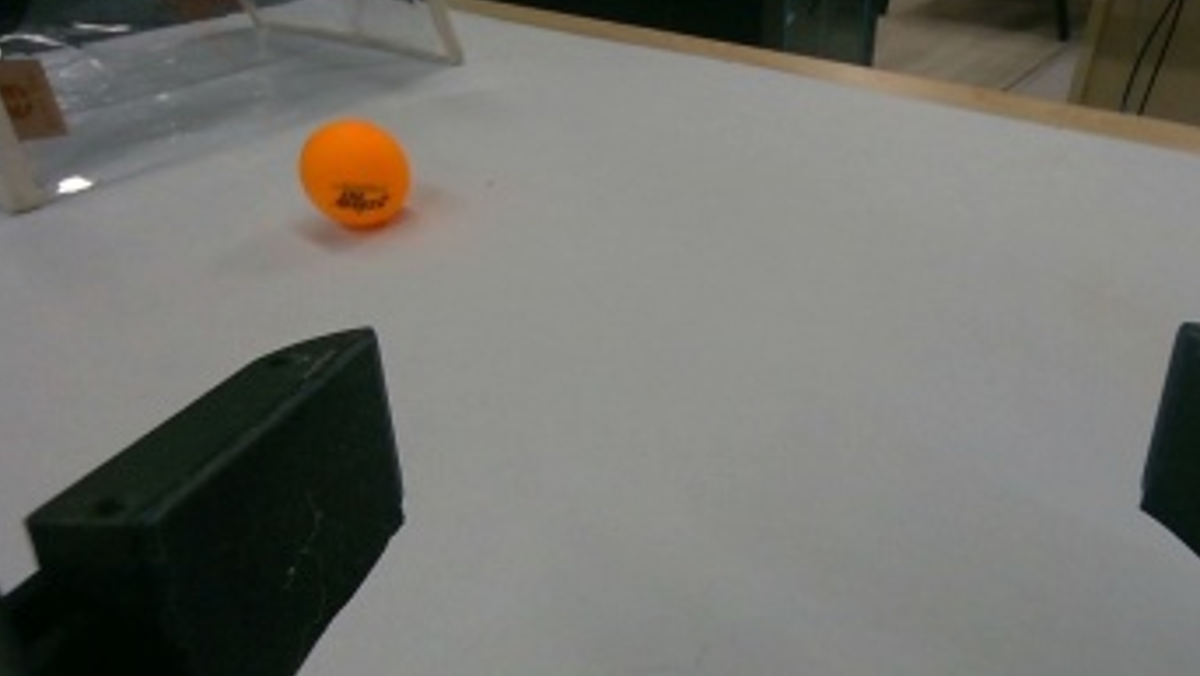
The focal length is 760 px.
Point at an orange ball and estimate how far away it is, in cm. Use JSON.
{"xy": [355, 159], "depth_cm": 28.5}
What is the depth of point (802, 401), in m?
0.215
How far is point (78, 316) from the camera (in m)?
0.258
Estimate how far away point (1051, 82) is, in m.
2.275
